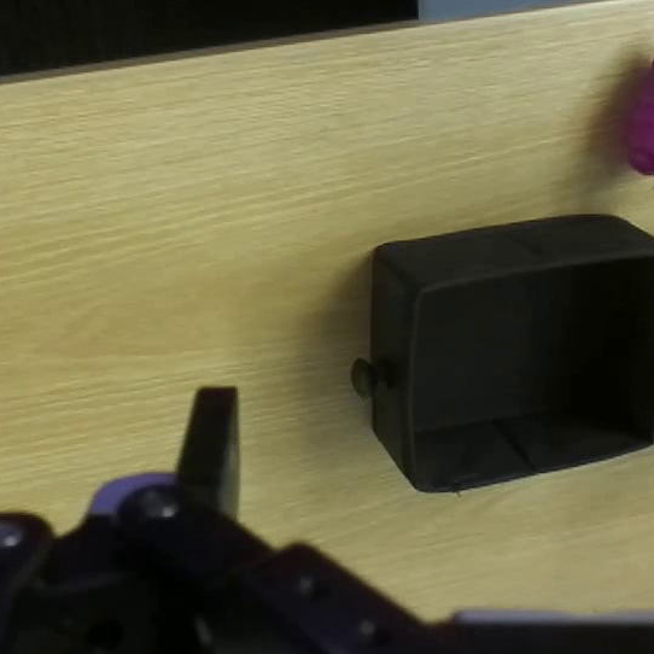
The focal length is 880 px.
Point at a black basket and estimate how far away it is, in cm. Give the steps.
Location: (509, 377)
Opposite edges: (502, 226), (541, 470)
Apparent size = sqrt((541 - 502)^2 + (470 - 226)^2) = 247 px
Physical size ≈ 15.6 cm
Distance from the camera = focal length * physical size / apparent size = 880 * 15.6 / 247 = 55.6 cm
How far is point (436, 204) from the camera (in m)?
0.529
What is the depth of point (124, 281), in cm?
49.9
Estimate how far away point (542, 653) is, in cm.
9.1
